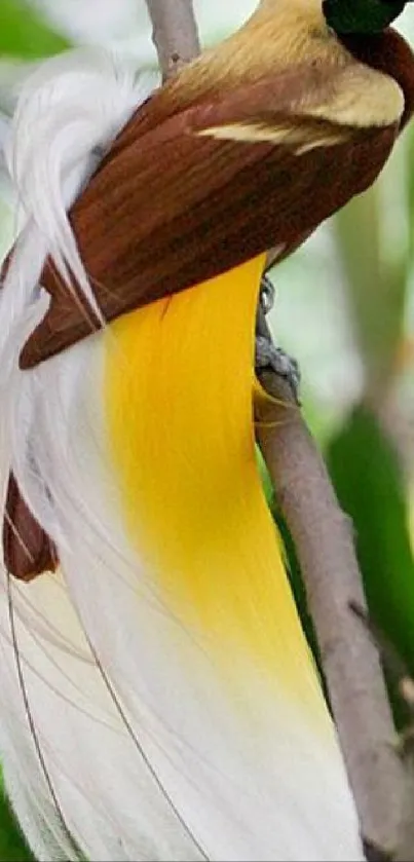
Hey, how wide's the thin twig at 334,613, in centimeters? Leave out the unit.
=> 2.0
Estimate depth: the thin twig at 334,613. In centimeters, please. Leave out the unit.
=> 89.5
